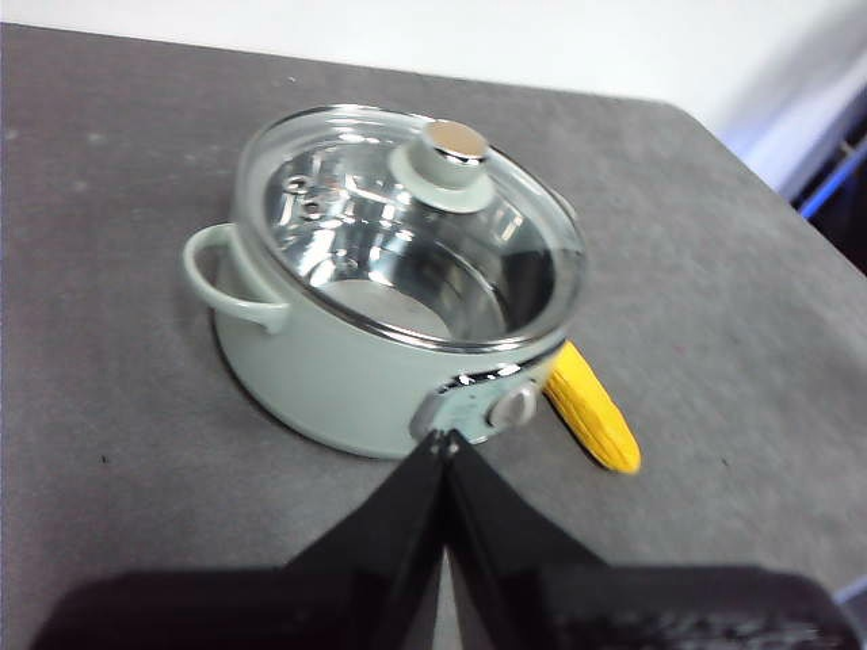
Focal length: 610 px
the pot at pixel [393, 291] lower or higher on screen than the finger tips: Higher
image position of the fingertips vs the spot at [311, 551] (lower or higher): Higher
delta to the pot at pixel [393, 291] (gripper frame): 1.7 inches left, then 3.3 inches down, then 15.2 inches forward
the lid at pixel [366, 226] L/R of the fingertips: Left
